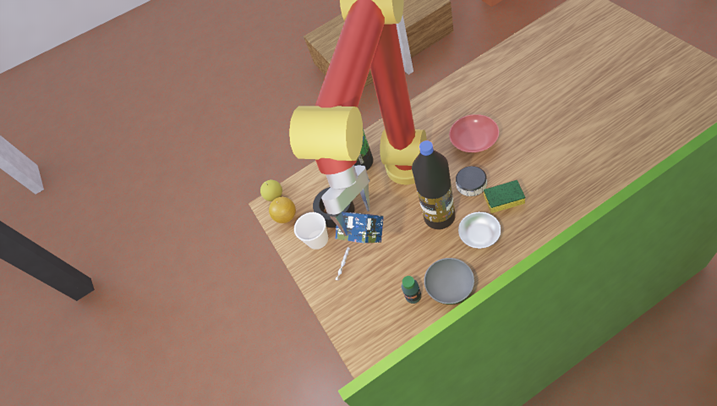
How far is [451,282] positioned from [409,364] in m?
0.409

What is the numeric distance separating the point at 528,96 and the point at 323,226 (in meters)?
0.747

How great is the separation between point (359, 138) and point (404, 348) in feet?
1.332

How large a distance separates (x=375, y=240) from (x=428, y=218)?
1.052 ft

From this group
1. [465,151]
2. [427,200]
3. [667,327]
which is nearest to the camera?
[427,200]

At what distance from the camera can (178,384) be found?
2.343 m

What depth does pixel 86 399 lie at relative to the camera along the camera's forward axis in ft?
7.900

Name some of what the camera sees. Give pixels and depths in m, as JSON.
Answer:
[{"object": "bottle", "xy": [434, 187], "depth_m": 1.236}, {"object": "sponge", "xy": [504, 196], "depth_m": 1.376}, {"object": "bowl", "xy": [449, 281], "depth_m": 1.313}, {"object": "can", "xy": [471, 181], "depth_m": 1.422}]

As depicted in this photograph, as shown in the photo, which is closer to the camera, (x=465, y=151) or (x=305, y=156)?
(x=305, y=156)

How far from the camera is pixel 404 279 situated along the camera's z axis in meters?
1.249

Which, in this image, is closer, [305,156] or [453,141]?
[305,156]

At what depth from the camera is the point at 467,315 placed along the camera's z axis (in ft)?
3.040

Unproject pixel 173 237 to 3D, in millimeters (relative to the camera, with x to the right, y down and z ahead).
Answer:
(-1012, 187, 2814)

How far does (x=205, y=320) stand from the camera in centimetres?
248.7

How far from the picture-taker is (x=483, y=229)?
136.9cm

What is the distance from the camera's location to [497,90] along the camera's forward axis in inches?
63.86

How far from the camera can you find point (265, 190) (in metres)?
1.546

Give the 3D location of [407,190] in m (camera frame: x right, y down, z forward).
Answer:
(0.142, -0.036, 1.497)
